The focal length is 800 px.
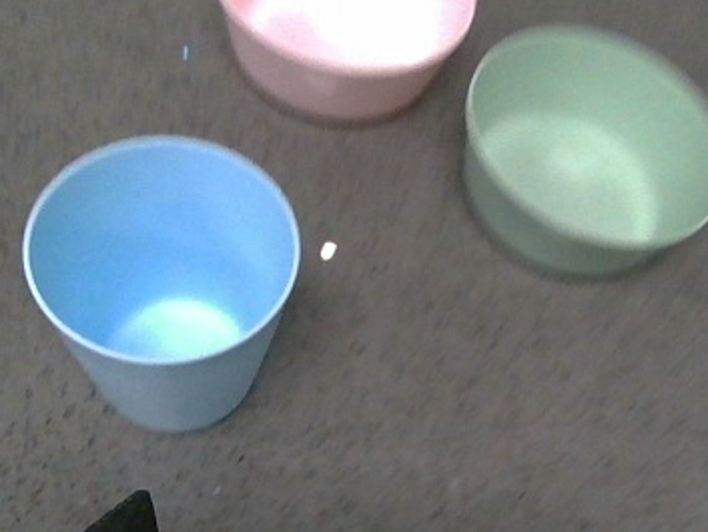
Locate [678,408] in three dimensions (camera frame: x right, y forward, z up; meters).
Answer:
(0.137, 0.324, -0.060)

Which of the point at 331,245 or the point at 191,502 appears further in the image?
the point at 331,245

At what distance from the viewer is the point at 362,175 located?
0.368 meters

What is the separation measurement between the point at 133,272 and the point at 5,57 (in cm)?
15.6

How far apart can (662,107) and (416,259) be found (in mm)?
141

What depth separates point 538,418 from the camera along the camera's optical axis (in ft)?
1.023

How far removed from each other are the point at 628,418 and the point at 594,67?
0.168 m

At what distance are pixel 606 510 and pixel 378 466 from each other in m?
0.090

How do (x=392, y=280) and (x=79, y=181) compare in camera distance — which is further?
(x=392, y=280)

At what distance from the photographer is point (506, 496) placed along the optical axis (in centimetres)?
29.2

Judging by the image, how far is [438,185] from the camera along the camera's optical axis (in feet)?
1.218

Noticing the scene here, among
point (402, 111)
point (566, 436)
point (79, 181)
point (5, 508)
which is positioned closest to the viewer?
point (79, 181)

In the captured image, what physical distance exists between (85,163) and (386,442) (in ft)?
0.469

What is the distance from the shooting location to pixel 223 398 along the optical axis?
26.4 cm

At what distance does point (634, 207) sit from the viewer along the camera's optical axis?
376mm

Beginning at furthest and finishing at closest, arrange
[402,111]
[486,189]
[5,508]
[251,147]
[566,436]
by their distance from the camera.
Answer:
[402,111], [251,147], [486,189], [566,436], [5,508]

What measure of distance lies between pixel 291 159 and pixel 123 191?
0.123 meters

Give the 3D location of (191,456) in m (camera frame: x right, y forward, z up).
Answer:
(-0.058, 0.283, -0.068)

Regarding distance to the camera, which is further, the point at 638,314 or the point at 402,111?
the point at 402,111

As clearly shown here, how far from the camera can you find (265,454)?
28.8 cm

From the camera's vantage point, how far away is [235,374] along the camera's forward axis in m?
0.245

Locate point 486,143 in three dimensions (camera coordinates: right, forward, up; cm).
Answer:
(6.3, 38.0, 5.7)

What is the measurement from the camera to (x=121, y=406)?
0.268 meters
